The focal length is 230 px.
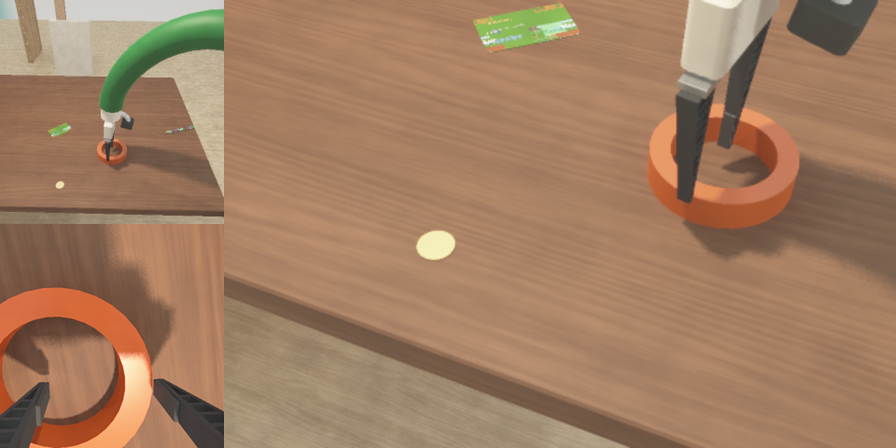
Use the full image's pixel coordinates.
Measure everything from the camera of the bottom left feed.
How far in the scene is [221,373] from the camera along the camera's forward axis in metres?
0.164

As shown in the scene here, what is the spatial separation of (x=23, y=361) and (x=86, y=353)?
0.041 m

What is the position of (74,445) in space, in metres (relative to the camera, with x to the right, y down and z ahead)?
(-0.022, 0.063, 0.134)

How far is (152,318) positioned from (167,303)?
0.041ft

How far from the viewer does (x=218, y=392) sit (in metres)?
0.166

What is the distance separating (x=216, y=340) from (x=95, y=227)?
0.103m

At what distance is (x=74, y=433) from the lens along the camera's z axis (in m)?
0.146

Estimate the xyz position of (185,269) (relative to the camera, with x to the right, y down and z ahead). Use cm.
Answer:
(4.4, -4.0, 14.9)

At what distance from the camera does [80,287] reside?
0.143 m

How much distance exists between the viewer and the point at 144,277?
5.77 inches

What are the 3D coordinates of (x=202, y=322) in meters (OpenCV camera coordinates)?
(0.056, -0.009, 0.156)

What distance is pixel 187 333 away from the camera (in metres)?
0.156

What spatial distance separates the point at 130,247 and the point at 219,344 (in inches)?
3.27

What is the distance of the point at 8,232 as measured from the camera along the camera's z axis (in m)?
0.132

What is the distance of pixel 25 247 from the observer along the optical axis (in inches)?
5.29

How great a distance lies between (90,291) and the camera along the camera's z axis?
0.472 feet
